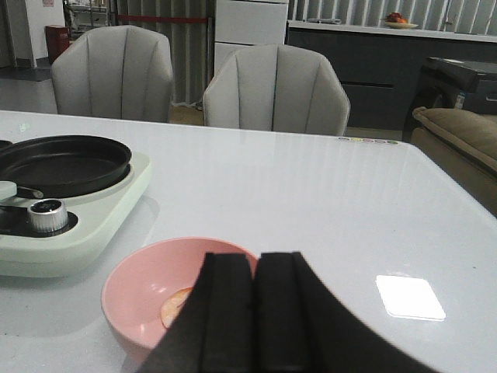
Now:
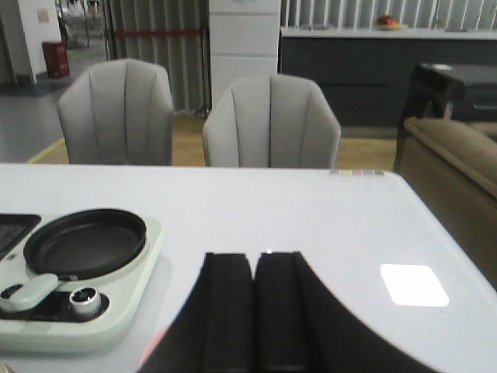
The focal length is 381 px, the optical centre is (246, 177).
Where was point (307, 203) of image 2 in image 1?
[313, 161]
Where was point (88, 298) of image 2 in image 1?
[51, 210]
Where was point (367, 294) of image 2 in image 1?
[384, 246]
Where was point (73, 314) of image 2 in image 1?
[31, 228]
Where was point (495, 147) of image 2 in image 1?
out of view
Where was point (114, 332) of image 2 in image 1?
[80, 252]
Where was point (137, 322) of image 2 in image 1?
[112, 256]
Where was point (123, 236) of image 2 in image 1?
[103, 166]
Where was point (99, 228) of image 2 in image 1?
[77, 157]
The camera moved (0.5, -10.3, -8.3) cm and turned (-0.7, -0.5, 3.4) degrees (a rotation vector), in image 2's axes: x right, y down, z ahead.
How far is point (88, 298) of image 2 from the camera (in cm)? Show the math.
Same point in image 1: (51, 210)
Lens distortion: small
Without the rotation = (51, 210) rotated by (0.7, 0.5, -3.4) degrees = (58, 217)
Parallax in y = 217 - 298 = -81 px
Pixels from centre = 217 - 177 = 40 px
Depth = (focal length · move down - pixels from centre · move ahead) / parallax = (381 · (-10.3) - 40 · (-8.3)) / (-81) = (-3924.3 - (-332)) / (-81) = -3592.3 / (-81) = 44.3 cm
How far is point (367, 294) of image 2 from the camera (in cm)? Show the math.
Same point in image 1: (384, 246)
Lens distortion: small
Without the rotation = (384, 246) rotated by (0.7, 0.5, -3.4) degrees = (391, 233)
Parallax in y = 233 - 294 = -61 px
Pixels from centre = 233 - 177 = 56 px
Depth = (focal length · move down - pixels from centre · move ahead) / parallax = (381 · (-10.3) - 56 · (-8.3)) / (-61) = (-3924.3 - (-464.8)) / (-61) = -3459.5 / (-61) = 56.7 cm
